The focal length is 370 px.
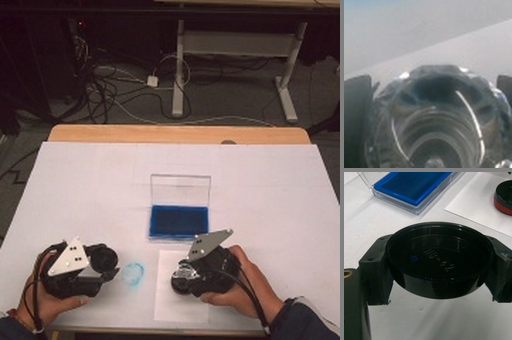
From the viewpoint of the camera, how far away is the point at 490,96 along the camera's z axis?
0.280ft

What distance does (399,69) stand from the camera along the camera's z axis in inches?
6.21

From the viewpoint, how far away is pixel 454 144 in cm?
8.5

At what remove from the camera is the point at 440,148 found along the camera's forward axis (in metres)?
0.086

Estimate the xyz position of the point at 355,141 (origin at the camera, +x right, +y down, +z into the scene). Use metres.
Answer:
(-0.015, 0.012, 0.077)

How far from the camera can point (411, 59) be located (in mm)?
160

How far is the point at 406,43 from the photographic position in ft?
0.537

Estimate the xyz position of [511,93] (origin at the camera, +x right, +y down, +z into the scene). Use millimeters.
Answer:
(21, 3, 97)

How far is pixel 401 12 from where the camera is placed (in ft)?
0.560

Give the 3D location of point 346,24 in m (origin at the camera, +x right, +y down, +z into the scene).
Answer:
(-0.037, -0.027, 0.168)

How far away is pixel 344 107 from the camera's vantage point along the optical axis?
3.48 inches

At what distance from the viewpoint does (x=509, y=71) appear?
0.519 feet

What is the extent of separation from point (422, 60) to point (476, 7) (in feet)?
0.121
